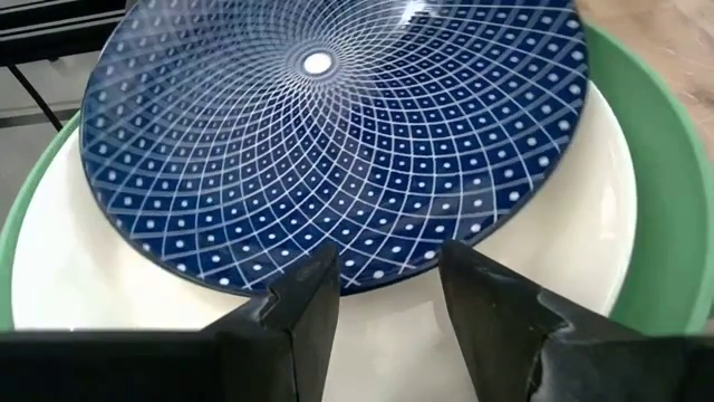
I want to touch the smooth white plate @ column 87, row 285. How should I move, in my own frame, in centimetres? left: 11.3 / down: 2.2 / forward: 2.0
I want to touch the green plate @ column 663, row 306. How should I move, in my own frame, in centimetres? right: 8.0 / down: 1.0 / back: 0.8
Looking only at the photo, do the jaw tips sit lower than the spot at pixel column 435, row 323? no
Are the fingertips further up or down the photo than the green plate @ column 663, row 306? up
